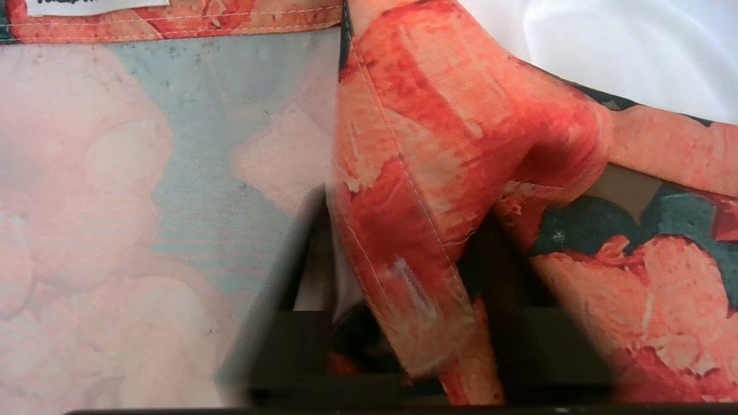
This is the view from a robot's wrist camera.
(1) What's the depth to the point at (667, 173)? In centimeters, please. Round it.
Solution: 11 cm or so.
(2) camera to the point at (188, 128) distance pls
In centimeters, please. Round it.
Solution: Roughly 13 cm.
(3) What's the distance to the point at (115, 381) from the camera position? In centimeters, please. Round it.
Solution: Somewhere near 10 cm.
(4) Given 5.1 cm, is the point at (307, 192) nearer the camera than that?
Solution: Nope
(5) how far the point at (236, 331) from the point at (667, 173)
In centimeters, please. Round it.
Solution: roughly 14 cm
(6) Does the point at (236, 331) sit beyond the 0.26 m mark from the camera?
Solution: Nope
